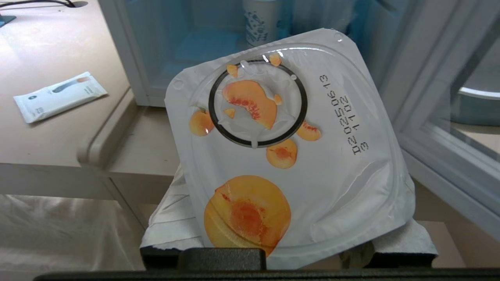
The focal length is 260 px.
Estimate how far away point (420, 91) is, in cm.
26.9
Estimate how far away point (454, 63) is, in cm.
23.5
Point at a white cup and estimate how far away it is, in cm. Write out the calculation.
Pixel: (256, 16)
Edges: (245, 23), (277, 23)
Span in the image = 277 - 245 = 32 px
Physical span ~ 5.1 cm
Distance from the camera = focal length * physical span / span in the image = 260 * 5.1 / 32 = 41.4 cm
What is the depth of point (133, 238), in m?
0.684
